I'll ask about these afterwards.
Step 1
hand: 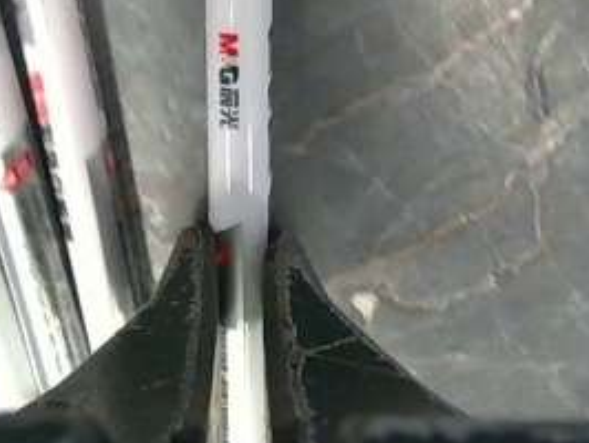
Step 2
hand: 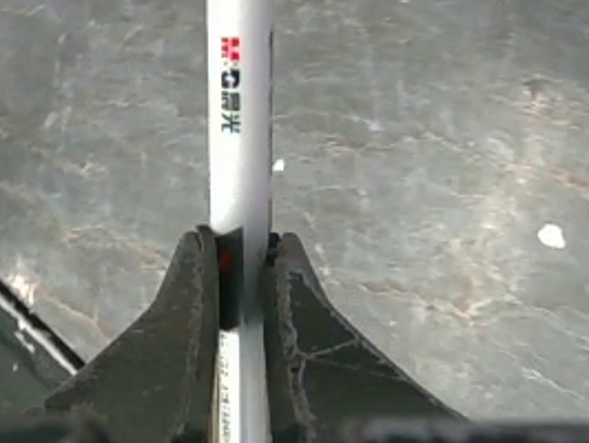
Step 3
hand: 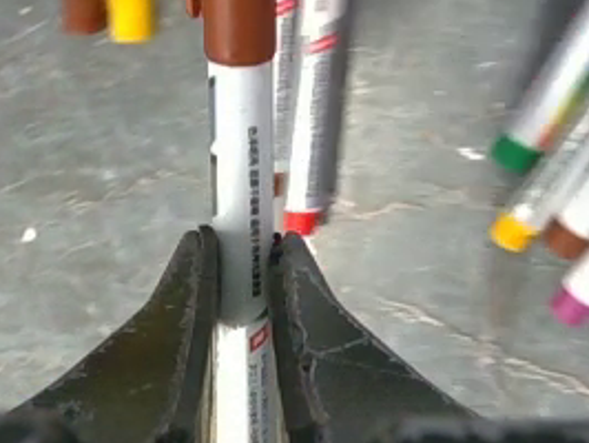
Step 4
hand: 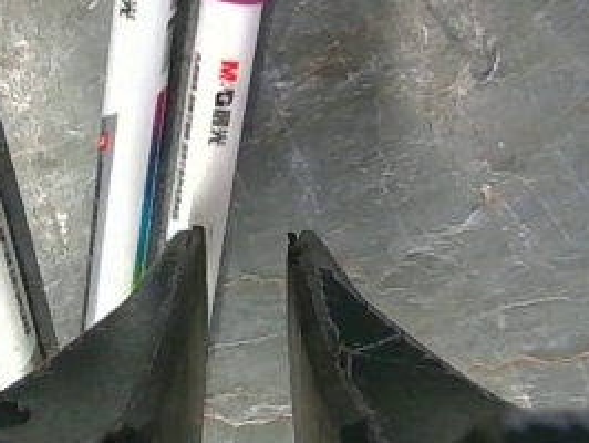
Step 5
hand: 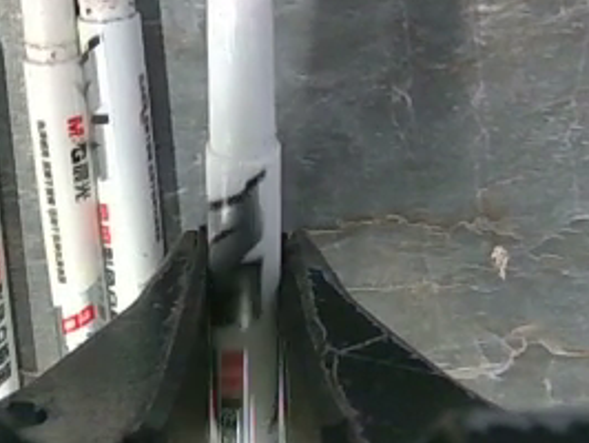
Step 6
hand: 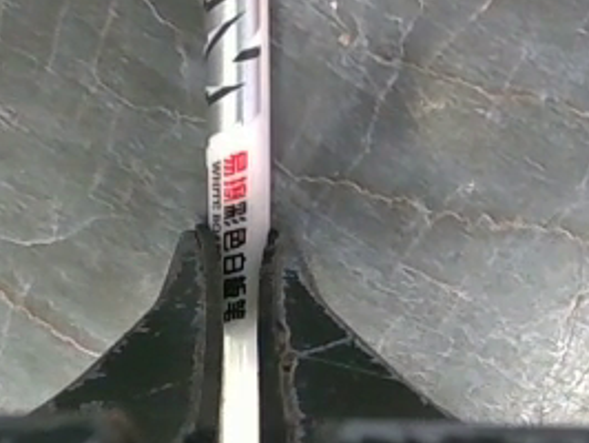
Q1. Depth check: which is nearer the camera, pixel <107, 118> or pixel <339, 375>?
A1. Pixel <339, 375>.

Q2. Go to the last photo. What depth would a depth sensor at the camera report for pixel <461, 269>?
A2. 15.3 cm.

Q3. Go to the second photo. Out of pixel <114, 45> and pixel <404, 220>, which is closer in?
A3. Pixel <404, 220>.

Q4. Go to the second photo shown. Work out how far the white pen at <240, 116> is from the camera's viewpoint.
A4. 13.1 cm.

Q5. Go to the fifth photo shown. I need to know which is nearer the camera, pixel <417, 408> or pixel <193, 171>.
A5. Pixel <417, 408>.

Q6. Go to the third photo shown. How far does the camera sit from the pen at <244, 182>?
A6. 13.3 cm.

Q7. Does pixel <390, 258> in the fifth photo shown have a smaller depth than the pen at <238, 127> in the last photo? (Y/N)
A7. N.

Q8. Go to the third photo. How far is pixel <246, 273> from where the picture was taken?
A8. 12.6 cm.

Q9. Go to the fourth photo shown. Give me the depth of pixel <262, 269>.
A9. 16.6 cm.

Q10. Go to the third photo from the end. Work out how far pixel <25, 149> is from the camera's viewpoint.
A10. 15.4 cm.

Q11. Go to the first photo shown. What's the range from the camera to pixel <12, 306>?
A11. 15.0 cm.

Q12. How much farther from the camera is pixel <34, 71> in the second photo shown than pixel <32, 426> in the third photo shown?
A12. 34.2 cm.

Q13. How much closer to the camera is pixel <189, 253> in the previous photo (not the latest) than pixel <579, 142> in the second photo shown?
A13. 11.0 cm.

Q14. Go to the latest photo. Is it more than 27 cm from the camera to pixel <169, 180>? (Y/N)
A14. N.

